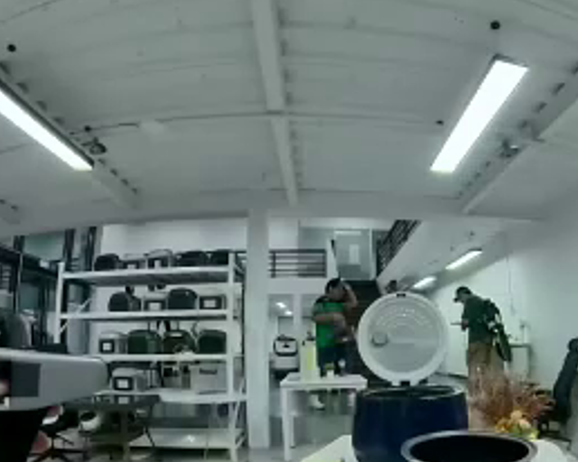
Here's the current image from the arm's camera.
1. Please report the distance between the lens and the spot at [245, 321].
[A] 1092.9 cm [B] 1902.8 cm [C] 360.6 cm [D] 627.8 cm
[C]
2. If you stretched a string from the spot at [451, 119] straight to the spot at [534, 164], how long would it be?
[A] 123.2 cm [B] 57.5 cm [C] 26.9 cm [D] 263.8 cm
[A]
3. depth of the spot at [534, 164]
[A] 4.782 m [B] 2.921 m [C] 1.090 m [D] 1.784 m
[B]
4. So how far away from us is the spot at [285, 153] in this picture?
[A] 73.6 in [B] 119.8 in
[B]
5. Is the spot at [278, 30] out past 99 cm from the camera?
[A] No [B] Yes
[B]
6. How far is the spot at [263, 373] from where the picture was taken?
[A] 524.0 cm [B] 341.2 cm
[B]
